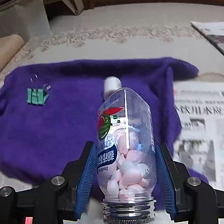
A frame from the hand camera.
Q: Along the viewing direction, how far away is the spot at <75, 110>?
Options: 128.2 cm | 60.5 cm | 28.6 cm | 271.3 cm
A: 28.6 cm
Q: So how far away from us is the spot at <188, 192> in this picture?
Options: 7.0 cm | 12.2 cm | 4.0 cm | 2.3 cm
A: 7.0 cm
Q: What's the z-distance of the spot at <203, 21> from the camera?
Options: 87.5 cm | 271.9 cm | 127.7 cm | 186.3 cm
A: 127.7 cm
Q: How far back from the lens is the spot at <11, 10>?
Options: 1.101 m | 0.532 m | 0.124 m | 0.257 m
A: 1.101 m
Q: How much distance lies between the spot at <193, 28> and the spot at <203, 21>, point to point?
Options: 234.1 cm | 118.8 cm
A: 118.8 cm
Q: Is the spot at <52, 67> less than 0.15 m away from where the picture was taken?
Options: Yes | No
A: No
